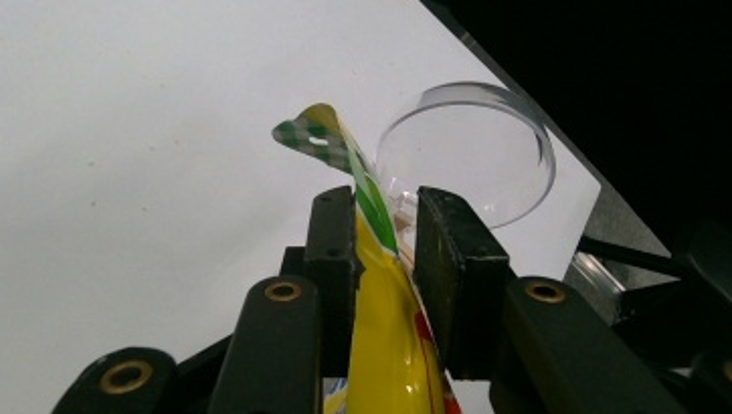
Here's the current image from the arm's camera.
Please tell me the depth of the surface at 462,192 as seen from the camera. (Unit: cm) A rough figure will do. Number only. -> 22
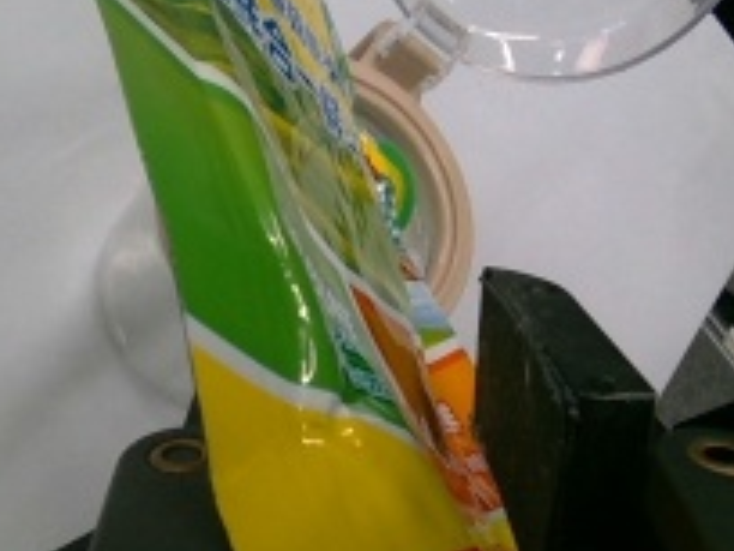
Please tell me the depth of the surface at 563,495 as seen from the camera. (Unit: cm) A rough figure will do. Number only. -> 8
